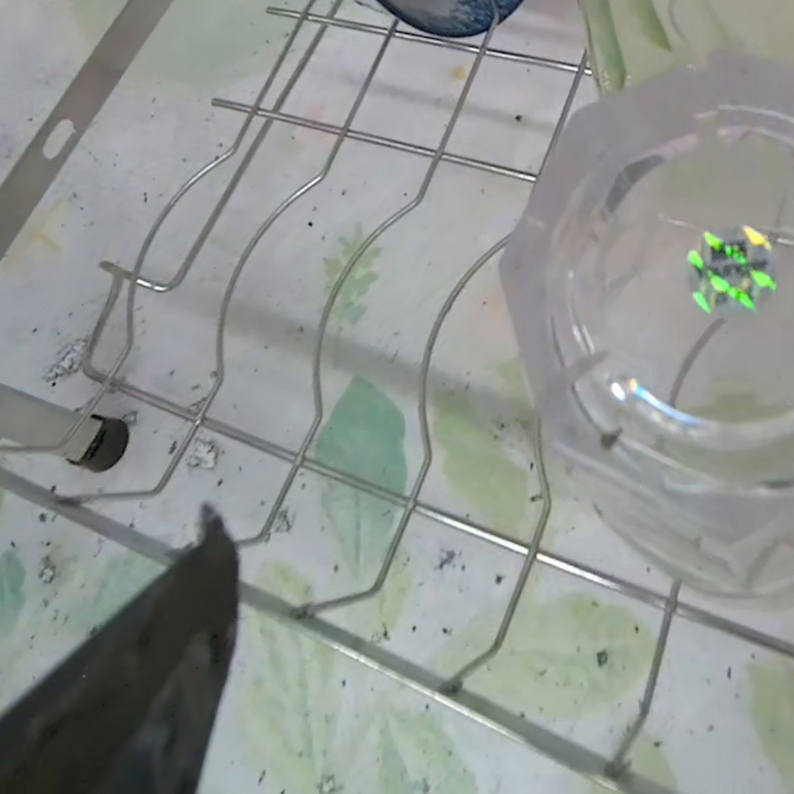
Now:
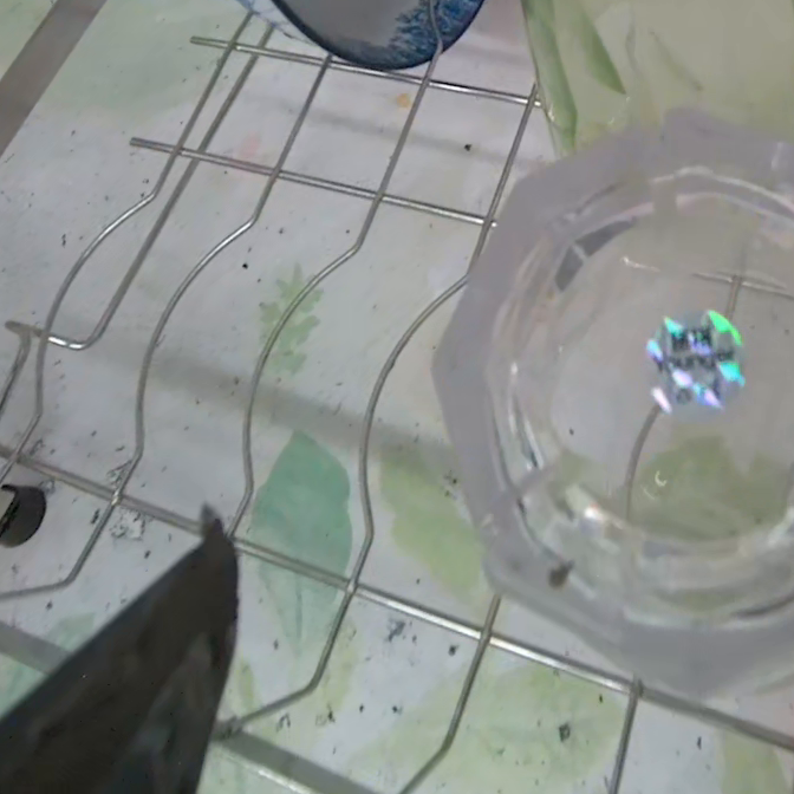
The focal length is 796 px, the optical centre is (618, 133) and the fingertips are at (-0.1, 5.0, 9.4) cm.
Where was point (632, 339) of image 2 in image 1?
[675, 255]
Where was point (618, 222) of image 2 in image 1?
[664, 153]
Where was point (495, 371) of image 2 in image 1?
[554, 276]
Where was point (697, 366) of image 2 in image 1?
[733, 273]
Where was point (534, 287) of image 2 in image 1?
[588, 207]
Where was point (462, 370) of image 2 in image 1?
[525, 275]
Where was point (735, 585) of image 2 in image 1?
[764, 459]
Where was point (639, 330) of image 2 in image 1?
[681, 247]
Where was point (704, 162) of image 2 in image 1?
[744, 101]
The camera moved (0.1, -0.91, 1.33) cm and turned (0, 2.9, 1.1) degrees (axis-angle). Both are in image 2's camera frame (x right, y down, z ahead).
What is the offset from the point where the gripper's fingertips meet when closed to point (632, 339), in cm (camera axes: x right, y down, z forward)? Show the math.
Match in image 1: (675, 255)
Lens distortion: small
Corrected for the turn = (675, 255) rotated by (0, -2.9, -1.1) degrees = (637, 254)
Parallax in y = 254 − 339 = -85 px
Pixels from centre = 254 − 133 = 121 px
Depth = (focal length × move down − pixels from centre × move ahead) / parallax = (796 × (-0.91) − 121 × 1.33) / (-85) = (-724.36 − 160.93) / (-85) = -885.29 / (-85) = 10.4 cm
Right of the camera ≈ 0.2 cm
Down from the camera ≈ 2.5 cm
From the fingertips = (right, down, depth) − fingertips = (0.2, 2.5, 10.4) − (-0.1, 5.0, 9.4) = (0.3, -2.5, 1.0) cm
Would the fingertips close on that exact spot? no
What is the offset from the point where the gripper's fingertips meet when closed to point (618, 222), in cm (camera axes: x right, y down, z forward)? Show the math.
Match in image 1: (664, 153)
Lens distortion: small
Corrected for the turn = (664, 153) rotated by (0, -2.9, -1.1) degrees = (624, 152)
Parallax in y = 152 − 222 = -70 px
Pixels from centre = 152 − 133 = 19 px
Depth = (focal length × move down − pixels from centre × move ahead) / parallax = (796 × (-0.91) − 19 × 1.33) / (-70) = (-724.36 − 25.27) / (-70) = -749.63 / (-70) = 10.7 cm
Right of the camera = (x − centre x) × depth / focal length = (618 − 618) × 10.7 / 796 = 0.0 cm
Down from the camera = (y − centre y) × depth / focal length = (222 − 133) × 10.7 / 796 = 1.2 cm
From the fingertips = (right, down, depth) − fingertips = (0.0, 1.2, 10.7) − (-0.1, 5.0, 9.4) = (0.1, -3.8, 1.3) cm
Would the fingertips close on that exact spot? no
